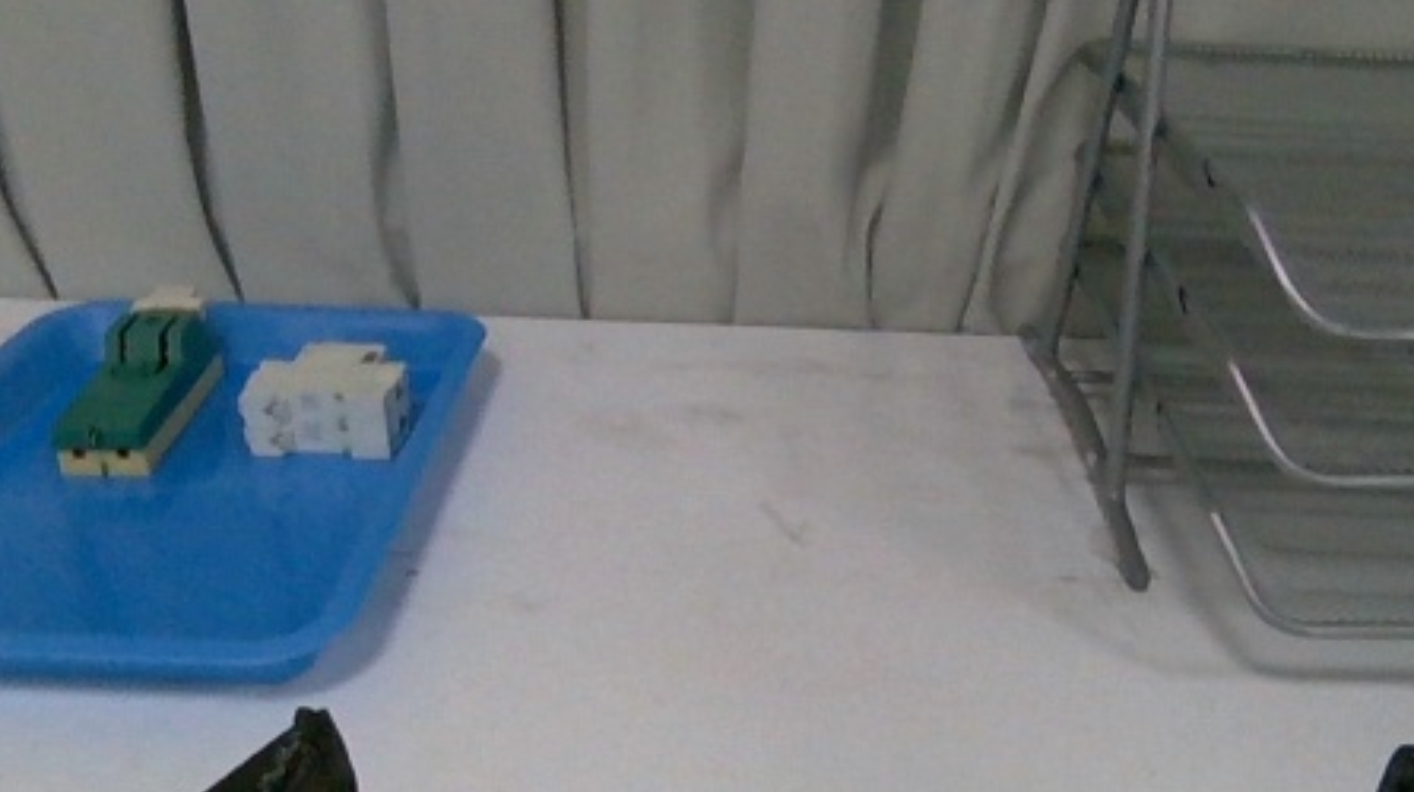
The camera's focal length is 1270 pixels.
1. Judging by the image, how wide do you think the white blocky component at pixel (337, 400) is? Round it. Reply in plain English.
Somewhere near 9 cm.
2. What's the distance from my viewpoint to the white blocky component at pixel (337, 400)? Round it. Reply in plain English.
Estimated at 65 cm.
